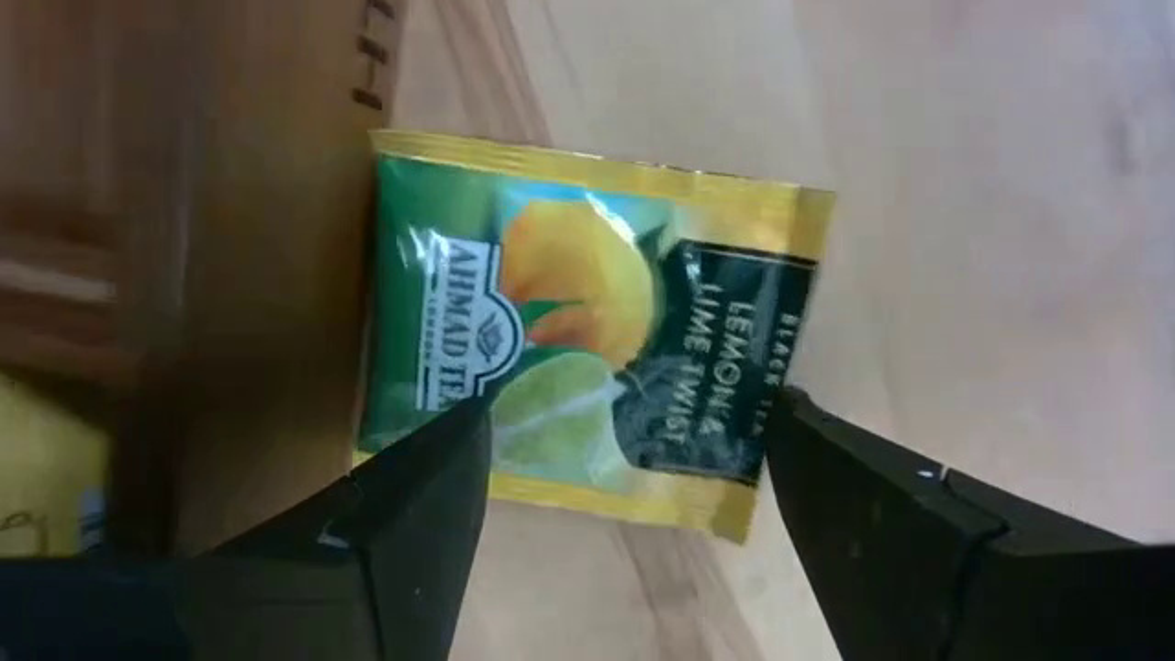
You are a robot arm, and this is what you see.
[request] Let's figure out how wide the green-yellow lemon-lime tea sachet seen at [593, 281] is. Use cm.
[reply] 7.2
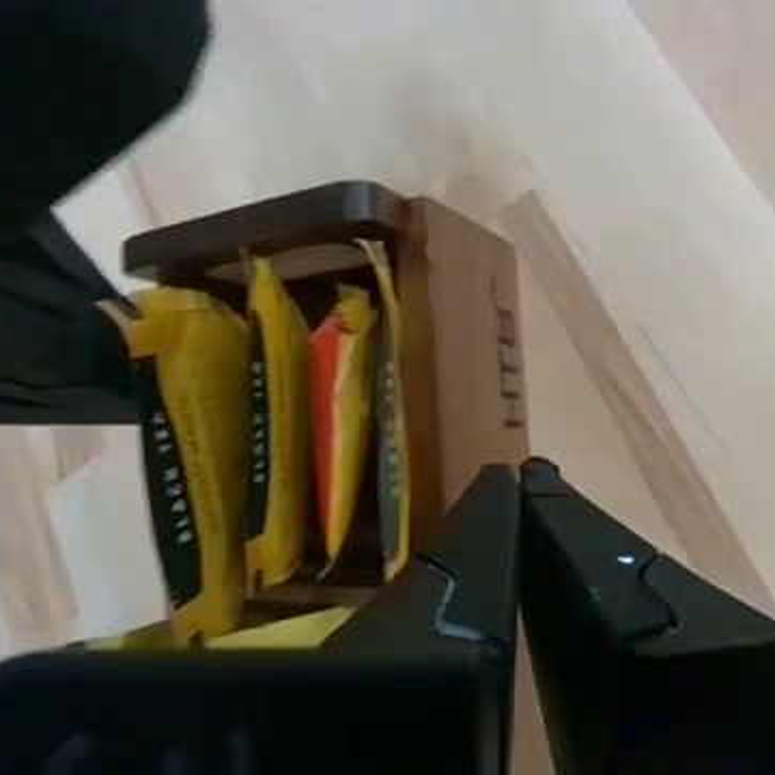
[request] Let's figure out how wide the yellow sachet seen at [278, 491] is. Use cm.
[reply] 1.0
